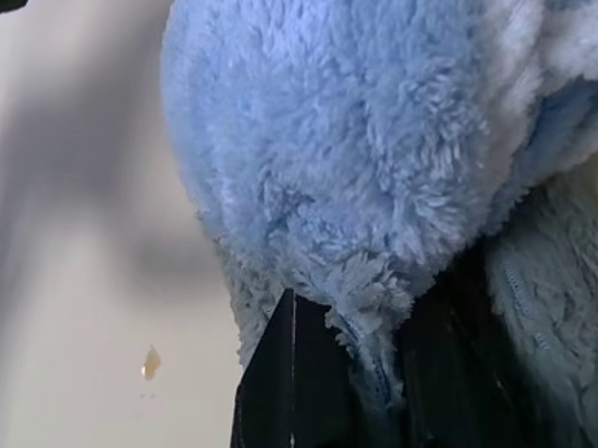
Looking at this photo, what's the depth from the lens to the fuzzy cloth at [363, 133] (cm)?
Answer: 9.0
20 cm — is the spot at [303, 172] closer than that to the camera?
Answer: Yes.
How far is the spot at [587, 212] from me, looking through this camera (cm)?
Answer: 10.0
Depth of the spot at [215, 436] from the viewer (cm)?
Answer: 16.2
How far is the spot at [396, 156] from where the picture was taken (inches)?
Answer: 3.5
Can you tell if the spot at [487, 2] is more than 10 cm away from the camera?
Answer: No.
